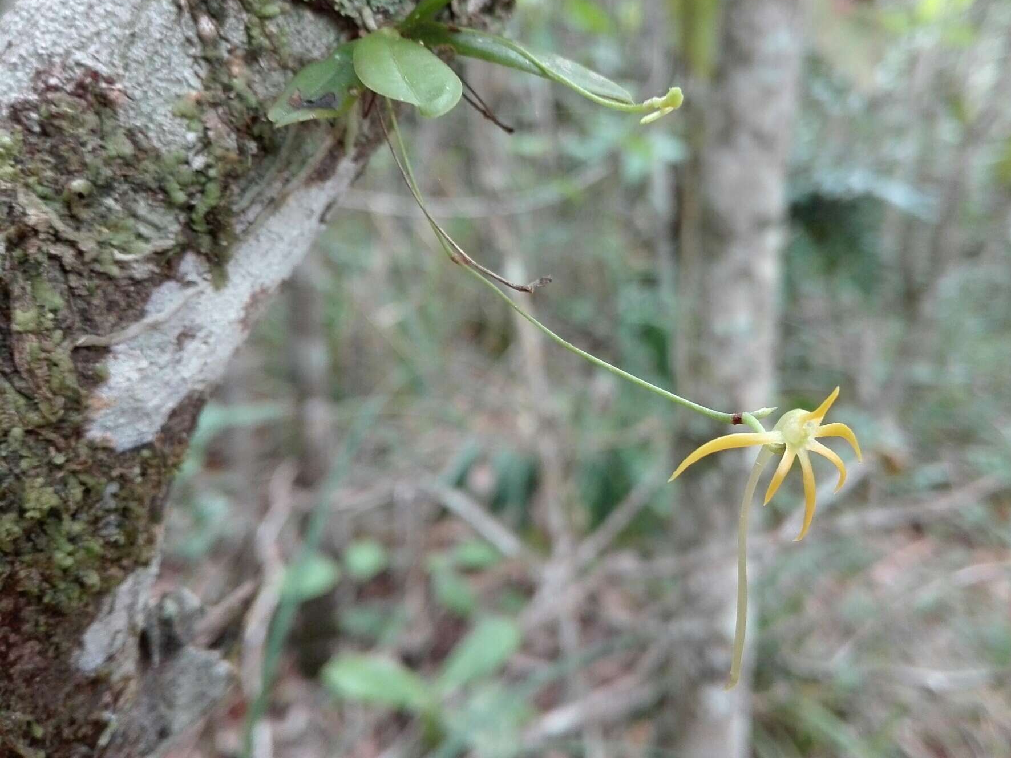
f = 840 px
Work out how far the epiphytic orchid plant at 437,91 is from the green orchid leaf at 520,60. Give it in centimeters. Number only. 2.5
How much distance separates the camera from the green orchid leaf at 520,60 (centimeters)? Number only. 19.1
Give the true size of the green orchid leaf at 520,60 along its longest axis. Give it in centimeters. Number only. 5.3
